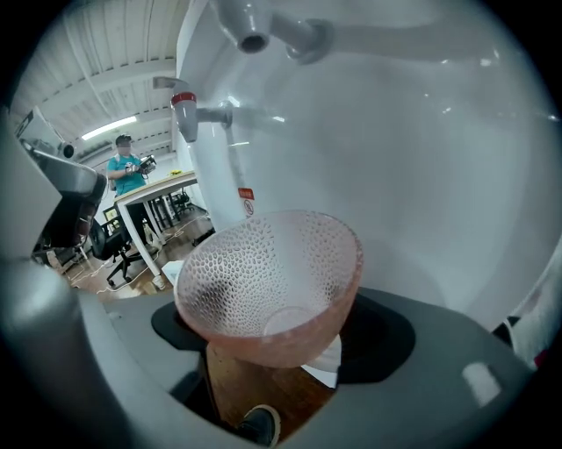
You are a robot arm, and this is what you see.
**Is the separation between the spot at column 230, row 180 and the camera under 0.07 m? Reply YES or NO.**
NO.

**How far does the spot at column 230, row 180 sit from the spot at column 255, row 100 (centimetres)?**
9.8

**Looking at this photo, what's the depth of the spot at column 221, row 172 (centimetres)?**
16.6

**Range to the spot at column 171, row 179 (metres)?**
0.902

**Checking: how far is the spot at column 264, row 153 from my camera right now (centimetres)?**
11.0

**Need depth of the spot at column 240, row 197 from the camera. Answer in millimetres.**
163

